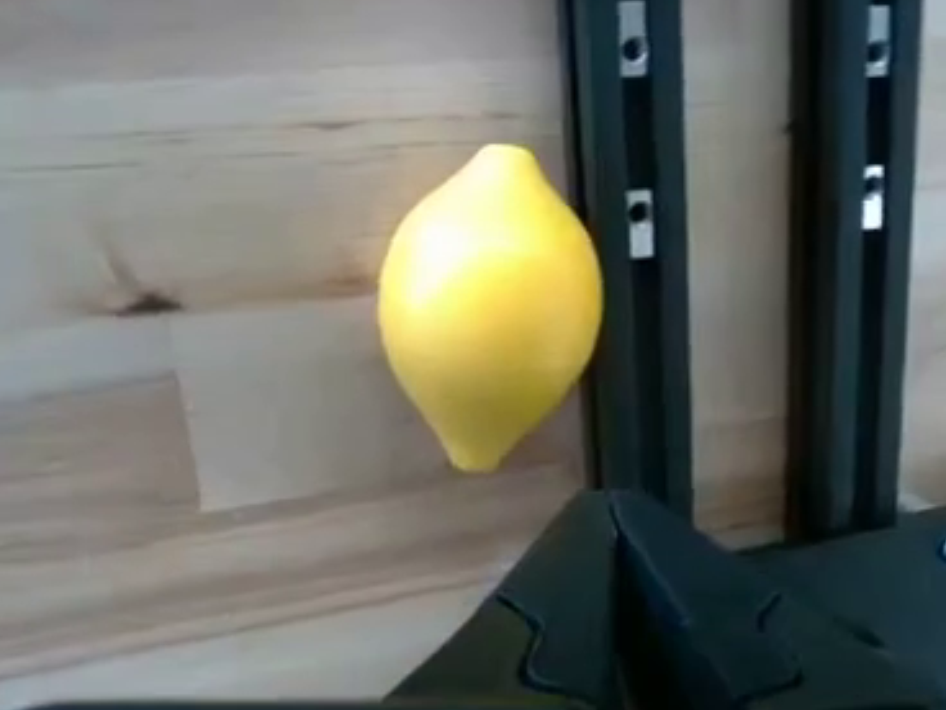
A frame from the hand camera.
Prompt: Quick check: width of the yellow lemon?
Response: about 1.8 in

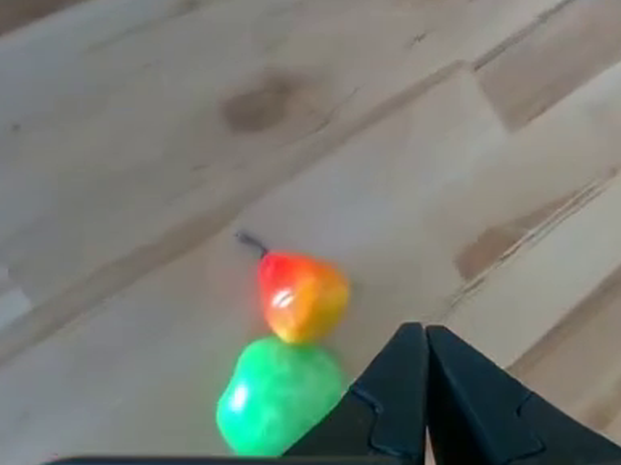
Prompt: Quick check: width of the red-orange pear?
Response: about 1.3 in

